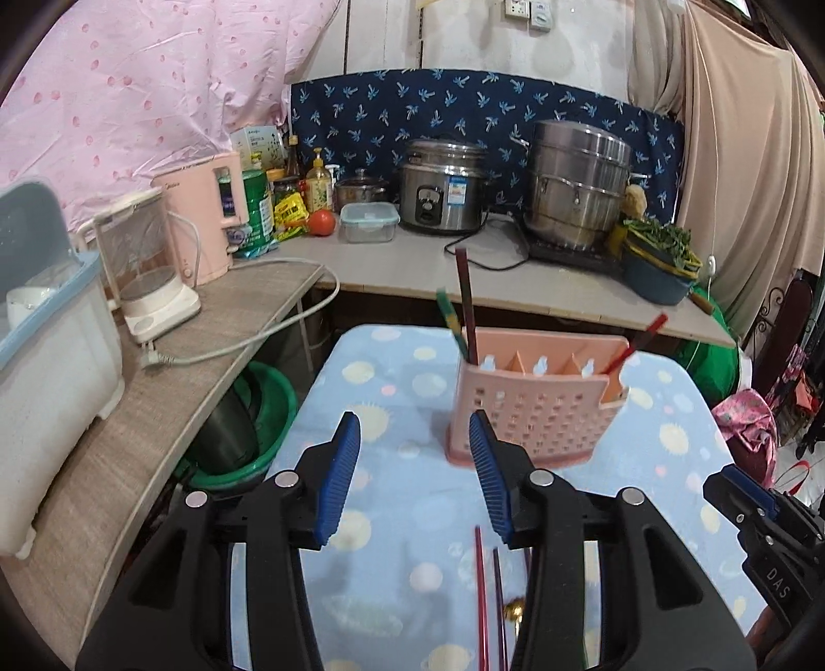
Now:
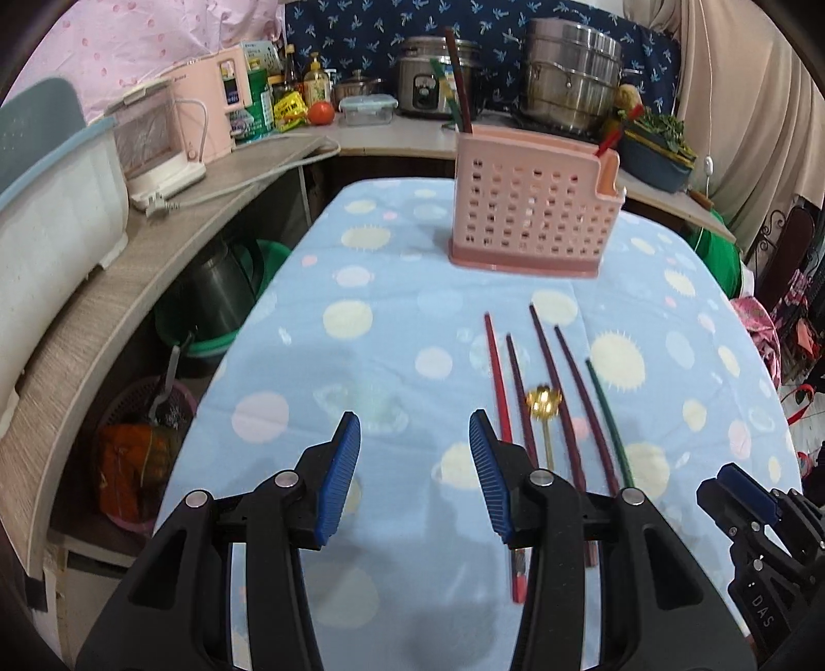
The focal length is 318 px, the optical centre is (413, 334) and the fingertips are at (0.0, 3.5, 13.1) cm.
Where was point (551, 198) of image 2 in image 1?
[552, 415]
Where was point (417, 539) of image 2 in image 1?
out of view
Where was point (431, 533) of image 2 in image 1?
out of view
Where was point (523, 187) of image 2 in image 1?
[525, 410]
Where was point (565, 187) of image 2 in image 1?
[568, 405]
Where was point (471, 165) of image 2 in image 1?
[473, 393]
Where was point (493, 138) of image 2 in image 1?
[497, 372]
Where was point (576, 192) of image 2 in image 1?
[579, 407]
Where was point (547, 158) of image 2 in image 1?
[553, 386]
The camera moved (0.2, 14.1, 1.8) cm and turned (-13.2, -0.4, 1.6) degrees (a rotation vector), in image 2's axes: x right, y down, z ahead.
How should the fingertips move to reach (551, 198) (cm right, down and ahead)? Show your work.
Match in image 1: (552, 415)
Lens distortion: too large to triangulate
Depth: about 26.8 cm
Right of the camera: about 13.4 cm
Down from the camera: about -13.3 cm
Offset = (right, down, depth) - fingertips = (13.4, -13.3, 26.8) - (0.0, 3.5, 13.1) = (13.4, -16.8, 13.7) cm
Would the fingertips close on that exact spot? no
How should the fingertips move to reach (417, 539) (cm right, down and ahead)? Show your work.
Match in image 1: out of view, so can't triangulate
Depth: about 16.5 cm
Right of the camera: about 0.2 cm
Down from the camera: about 12.5 cm
Offset = (right, down, depth) - fingertips = (0.2, 12.5, 16.5) - (0.0, 3.5, 13.1) = (0.2, 9.0, 3.4) cm
Would the fingertips close on that exact spot? no
